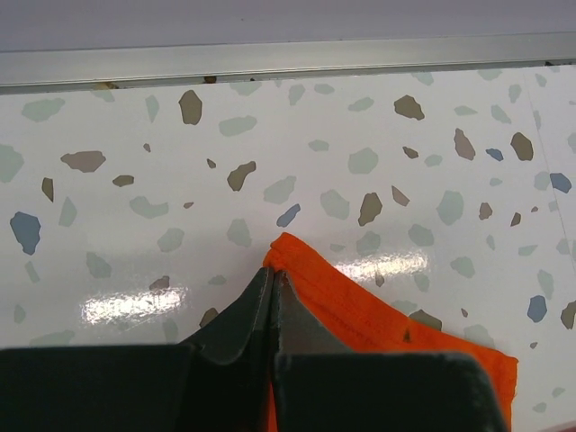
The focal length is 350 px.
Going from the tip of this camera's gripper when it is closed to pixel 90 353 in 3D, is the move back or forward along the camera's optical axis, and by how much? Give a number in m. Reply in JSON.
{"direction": "back", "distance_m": 0.115}

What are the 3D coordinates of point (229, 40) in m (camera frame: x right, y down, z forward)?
(-0.039, -0.108, 0.210)

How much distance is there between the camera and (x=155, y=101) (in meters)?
0.190

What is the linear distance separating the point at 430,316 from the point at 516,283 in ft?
0.188

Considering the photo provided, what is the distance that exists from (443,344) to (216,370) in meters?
0.174

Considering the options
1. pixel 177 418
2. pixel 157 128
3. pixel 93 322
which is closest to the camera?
pixel 177 418

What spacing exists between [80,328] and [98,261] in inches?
1.28

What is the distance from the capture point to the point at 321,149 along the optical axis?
19.9 centimetres

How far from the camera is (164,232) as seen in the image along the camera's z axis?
17.9 cm

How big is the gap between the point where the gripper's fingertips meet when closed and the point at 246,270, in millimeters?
37

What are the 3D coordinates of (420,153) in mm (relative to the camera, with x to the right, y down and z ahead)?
(75, -39, 207)

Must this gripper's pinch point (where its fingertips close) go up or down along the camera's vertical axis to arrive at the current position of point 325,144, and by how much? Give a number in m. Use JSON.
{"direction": "up", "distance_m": 0.067}

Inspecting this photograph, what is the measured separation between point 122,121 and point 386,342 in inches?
7.12

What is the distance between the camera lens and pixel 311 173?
196mm

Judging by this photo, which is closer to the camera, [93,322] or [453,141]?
[93,322]

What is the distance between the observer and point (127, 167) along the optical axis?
0.182 m

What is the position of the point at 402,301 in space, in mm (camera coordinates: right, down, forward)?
(59, 45, 190)

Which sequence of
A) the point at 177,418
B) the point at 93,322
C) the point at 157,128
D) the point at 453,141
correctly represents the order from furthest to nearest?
the point at 453,141
the point at 157,128
the point at 93,322
the point at 177,418

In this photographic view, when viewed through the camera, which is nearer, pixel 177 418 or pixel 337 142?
pixel 177 418

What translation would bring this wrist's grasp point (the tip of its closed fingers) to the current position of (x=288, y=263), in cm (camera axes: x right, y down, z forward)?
(0.5, -0.2, 3.0)

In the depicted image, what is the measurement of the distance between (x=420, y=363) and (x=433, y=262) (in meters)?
0.177

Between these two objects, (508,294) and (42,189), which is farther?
(508,294)

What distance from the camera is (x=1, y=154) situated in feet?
0.572

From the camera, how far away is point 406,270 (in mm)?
193

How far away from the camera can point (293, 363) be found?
33mm

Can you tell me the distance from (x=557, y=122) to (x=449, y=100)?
0.249 feet

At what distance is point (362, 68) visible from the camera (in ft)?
0.718
